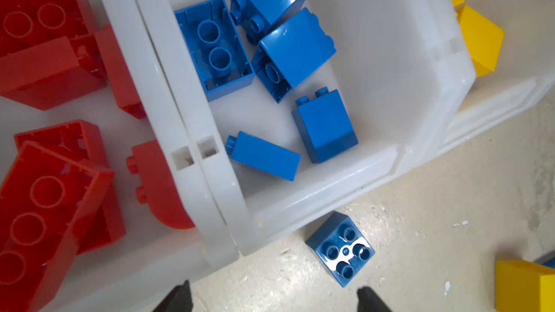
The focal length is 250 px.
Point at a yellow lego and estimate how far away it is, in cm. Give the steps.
Location: (482, 34)
Opposite edges: (476, 11), (495, 68)
Size in the image = sqrt((495 - 476)^2 + (68 - 11)^2) = 60 px
Actual size: about 4.1 cm
Distance = focal length * actual size / size in the image = 250 * 4.1 / 60 = 17.1 cm
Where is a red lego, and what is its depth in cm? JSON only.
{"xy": [12, 269], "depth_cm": 10.6}
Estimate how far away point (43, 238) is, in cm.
10.9
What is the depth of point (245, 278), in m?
0.172
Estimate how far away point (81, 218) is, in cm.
11.2
